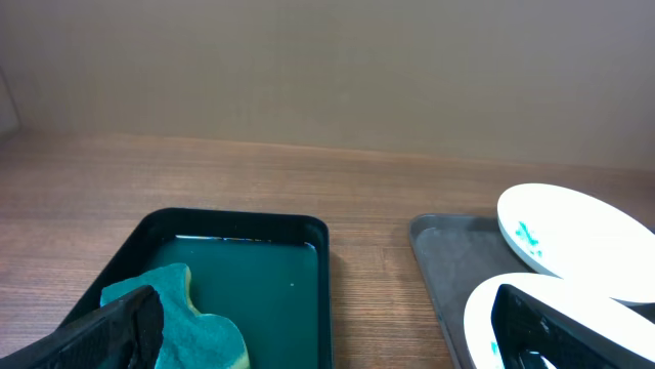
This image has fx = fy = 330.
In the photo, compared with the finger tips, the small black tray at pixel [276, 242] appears higher.
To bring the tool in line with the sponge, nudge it left.
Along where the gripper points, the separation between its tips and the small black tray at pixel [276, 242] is 8.9 inches.
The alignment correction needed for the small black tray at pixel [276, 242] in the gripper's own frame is 2.2 inches left and 5.6 inches down.
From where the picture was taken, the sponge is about 8.9 inches away.
